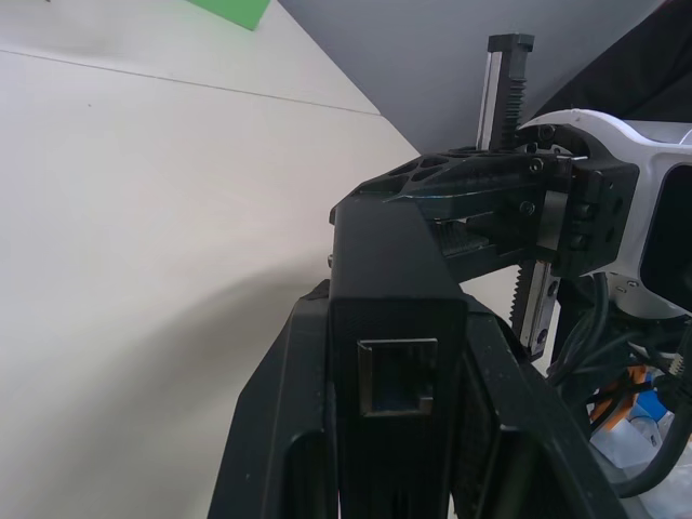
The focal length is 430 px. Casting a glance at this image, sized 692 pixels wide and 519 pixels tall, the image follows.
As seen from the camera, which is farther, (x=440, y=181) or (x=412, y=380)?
(x=440, y=181)

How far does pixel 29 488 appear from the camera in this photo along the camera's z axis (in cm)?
14.2

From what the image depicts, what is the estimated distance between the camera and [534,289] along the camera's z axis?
163mm

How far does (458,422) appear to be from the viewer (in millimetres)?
68

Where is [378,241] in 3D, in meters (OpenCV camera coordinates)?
(0.006, -0.004, 0.078)

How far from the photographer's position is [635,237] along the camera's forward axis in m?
0.137

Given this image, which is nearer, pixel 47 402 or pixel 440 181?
pixel 440 181

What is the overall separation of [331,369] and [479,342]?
0.081 feet

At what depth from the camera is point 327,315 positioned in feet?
0.249

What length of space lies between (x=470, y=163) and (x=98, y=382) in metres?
0.168

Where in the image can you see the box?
(237, 9)

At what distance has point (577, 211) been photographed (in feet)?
0.427

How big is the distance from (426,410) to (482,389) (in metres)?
0.010

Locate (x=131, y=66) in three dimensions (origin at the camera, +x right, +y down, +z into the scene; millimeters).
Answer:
(-164, -150, 323)

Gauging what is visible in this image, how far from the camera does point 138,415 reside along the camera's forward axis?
178 mm

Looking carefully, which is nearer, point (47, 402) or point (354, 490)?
point (354, 490)

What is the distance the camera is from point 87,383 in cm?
17.3

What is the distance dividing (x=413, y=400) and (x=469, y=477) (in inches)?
0.53
